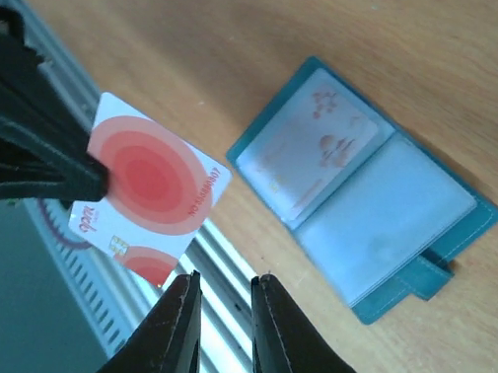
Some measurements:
- Is the gripper more to the left than the white credit card located at (168, 186) is? Reply YES or NO.
= NO.
- The card holder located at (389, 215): nearer than 0.1 m to the end effector's fingertips? Reply YES or NO.
= NO.
- Is the white credit card located at (168, 186) still farther away than 0.03 m along the line the tool tip is pointing? Reply YES or NO.
= YES.
